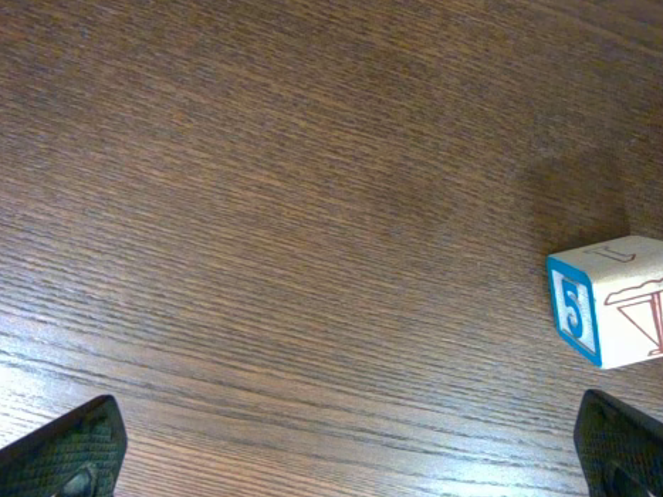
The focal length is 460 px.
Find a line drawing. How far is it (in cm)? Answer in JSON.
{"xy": [638, 296], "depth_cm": 12.9}
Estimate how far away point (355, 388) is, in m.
0.166
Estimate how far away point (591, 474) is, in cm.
9.0
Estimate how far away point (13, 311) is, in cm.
15.8
